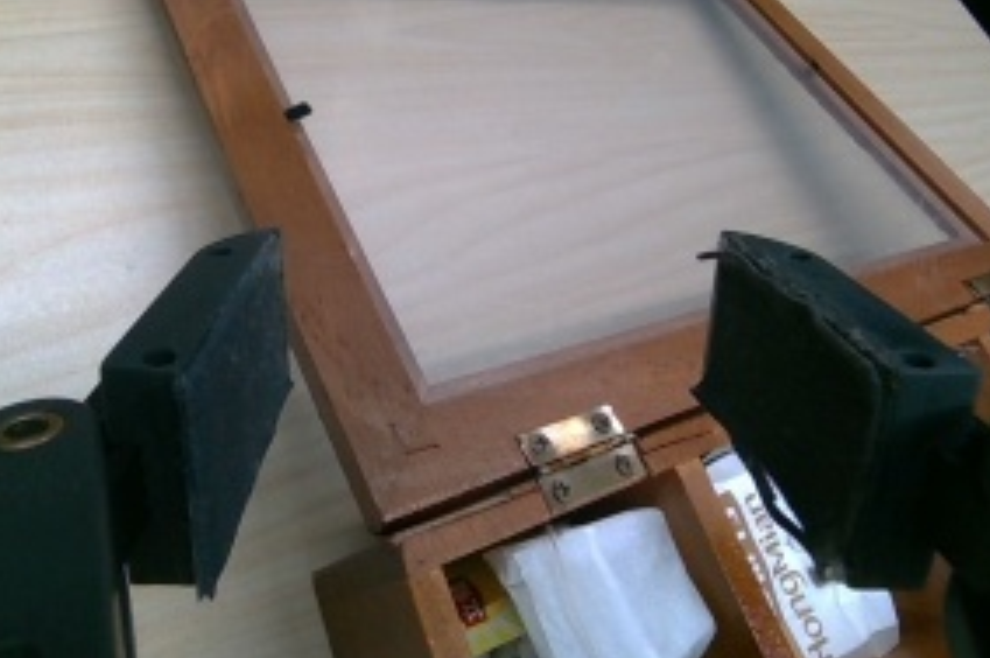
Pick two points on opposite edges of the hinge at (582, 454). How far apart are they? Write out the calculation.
Real span ≈ 1.6 cm
Edge pixels: (567, 416), (598, 494)
Span in pixels = √((598 - 567)² + (494 - 416)²) = 84 px
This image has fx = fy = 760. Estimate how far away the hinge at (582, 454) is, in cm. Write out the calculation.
Depth = focal length · real span / span in pixels = 760 · 1.6 / 84 = 14.5 cm
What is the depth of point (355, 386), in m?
0.140
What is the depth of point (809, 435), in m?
0.079
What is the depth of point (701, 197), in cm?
27.6
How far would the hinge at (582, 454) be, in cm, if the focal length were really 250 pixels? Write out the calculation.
Depth = focal length · real span / span in pixels = 250 · 1.6 / 84 = 4.8 cm
